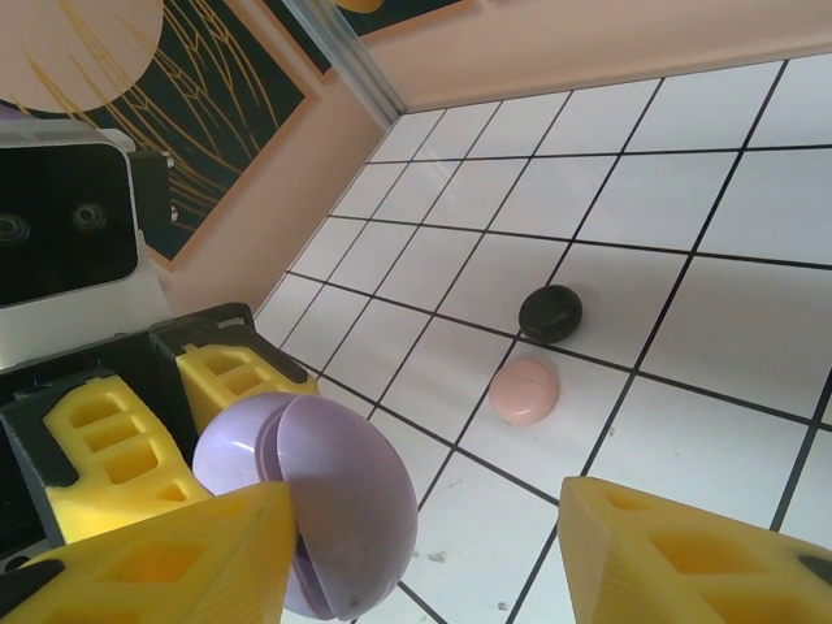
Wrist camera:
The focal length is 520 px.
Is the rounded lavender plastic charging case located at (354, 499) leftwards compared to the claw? Yes.
